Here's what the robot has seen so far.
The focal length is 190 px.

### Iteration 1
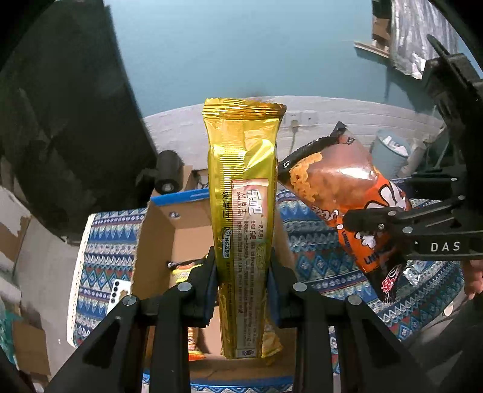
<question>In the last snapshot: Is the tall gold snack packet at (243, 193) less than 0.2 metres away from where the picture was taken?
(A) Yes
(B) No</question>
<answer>A</answer>
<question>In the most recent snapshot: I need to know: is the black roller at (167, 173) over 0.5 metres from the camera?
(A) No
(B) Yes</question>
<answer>B</answer>

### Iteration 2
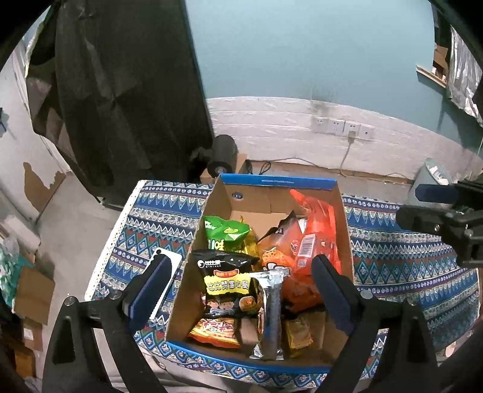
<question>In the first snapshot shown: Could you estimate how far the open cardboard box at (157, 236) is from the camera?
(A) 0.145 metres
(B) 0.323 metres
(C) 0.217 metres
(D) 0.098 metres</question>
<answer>B</answer>
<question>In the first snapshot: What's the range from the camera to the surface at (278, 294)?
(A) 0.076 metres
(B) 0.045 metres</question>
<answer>A</answer>
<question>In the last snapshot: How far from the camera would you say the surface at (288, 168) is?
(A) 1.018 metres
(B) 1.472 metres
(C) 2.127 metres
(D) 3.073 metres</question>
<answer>A</answer>
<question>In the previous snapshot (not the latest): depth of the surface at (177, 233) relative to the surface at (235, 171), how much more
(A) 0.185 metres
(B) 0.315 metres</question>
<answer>B</answer>
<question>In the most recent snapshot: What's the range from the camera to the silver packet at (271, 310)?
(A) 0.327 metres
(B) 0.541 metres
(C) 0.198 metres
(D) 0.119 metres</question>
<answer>C</answer>
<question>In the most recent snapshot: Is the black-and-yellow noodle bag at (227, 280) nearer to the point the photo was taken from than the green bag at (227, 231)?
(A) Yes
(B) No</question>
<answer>A</answer>
